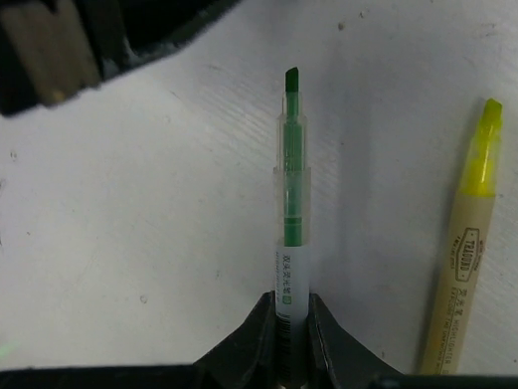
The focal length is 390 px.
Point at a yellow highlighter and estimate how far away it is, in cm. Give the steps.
Position in the image: (474, 198)
Edge pixels: (448, 234), (485, 242)
Size in the image = sqrt((485 - 448)^2 + (242 - 234)^2) = 38 px
Physical size: about 1.1 cm
Depth = focal length * physical size / size in the image = 390 * 1.1 / 38 = 11.3 cm
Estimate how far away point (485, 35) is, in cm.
10.3
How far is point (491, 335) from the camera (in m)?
0.130
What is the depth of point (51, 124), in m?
0.168
